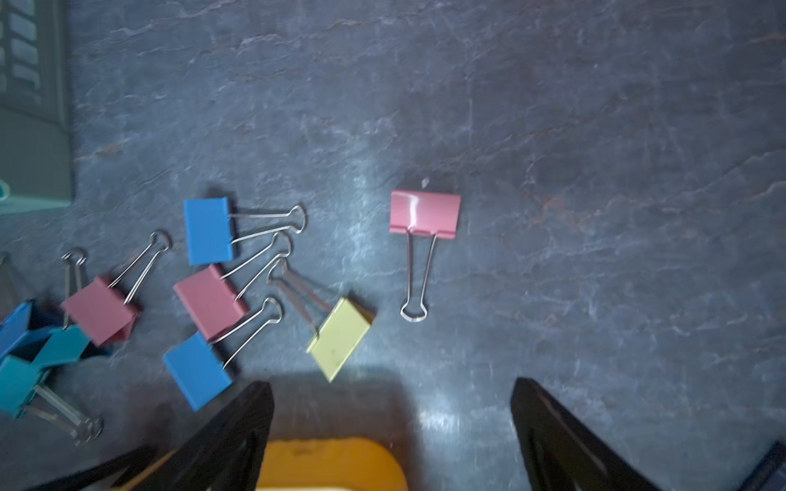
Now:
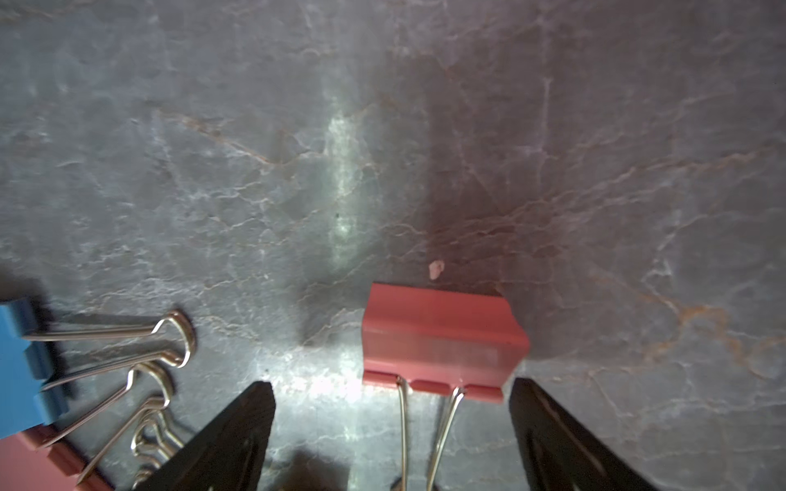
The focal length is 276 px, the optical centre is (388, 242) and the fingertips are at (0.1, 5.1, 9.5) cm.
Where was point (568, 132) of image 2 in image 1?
[481, 120]
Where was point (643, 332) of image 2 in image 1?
[525, 212]
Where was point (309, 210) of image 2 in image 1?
[368, 156]
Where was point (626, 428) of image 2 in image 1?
[524, 265]
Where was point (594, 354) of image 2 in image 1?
[503, 224]
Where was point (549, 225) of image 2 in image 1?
[476, 161]
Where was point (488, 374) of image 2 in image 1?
[449, 225]
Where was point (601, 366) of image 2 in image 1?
[507, 230]
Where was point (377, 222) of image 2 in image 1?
[398, 161]
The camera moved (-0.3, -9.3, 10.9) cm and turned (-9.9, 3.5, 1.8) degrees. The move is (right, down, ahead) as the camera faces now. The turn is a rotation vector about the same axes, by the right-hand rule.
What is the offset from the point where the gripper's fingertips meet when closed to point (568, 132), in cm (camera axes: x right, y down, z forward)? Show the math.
In image 1: (481, 120)
Lens distortion: small
With the camera's turn undone = (481, 120) rotated by (9.9, -3.5, -1.8) degrees = (466, 58)
Parallax in x = 466 - 568 = -102 px
Pixels from centre = 466 - 388 = 78 px
Depth = (focal length · move right - pixels from centre · move ahead) / parallax = (276 · (-0.3) - 78 · 10.9) / (-102) = (-82.8 - 850.2) / (-102) = -933 / (-102) = 9.1 cm
Right of the camera ≈ 6.0 cm
Down from the camera ≈ -3.4 cm
From the fingertips = (right, down, depth) - fingertips = (6.0, -3.4, 9.1) - (0.1, 5.1, 9.5) = (5.9, -8.5, -0.4) cm
Would the fingertips close on that exact spot? no
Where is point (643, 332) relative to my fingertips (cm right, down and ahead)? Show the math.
In image 1: (525, 212)
Lens distortion: small
With the camera's turn undone = (525, 212) rotated by (9.9, -3.5, -1.8) degrees = (507, 160)
Parallax in y = 160 - 332 = -172 px
Pixels from centre = 160 - 242 = -82 px
Depth = (focal length · move down - pixels from centre · move ahead) / parallax = (276 · (-9.3) - (-82) · 10.9) / (-172) = (-2566.8 - (-893.8)) / (-172) = -1673 / (-172) = 9.7 cm
Right of the camera ≈ 9.0 cm
Down from the camera ≈ 3.0 cm
From the fingertips = (right, down, depth) - fingertips = (9.0, 3.0, 9.7) - (0.1, 5.1, 9.5) = (8.9, -2.1, 0.2) cm
Would the fingertips close on that exact spot? no
